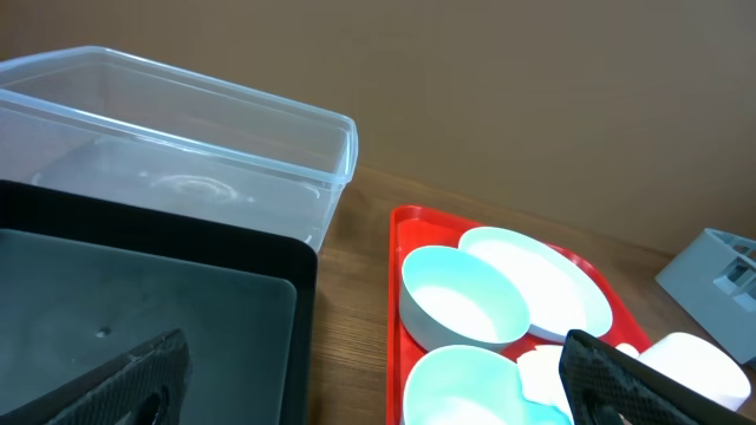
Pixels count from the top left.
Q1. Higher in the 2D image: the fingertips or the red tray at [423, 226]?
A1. the red tray at [423, 226]

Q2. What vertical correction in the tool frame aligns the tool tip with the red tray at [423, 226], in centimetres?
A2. down: 16.6 centimetres

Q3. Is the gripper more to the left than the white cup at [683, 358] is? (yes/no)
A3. yes

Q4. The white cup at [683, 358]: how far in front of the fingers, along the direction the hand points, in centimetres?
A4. approx. 14.2 centimetres

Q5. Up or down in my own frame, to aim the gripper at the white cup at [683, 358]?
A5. down

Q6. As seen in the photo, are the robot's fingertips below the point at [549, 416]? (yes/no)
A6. no

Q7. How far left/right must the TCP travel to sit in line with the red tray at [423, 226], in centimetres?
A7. right: 5.9 centimetres

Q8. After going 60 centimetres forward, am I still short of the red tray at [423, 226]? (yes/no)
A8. no

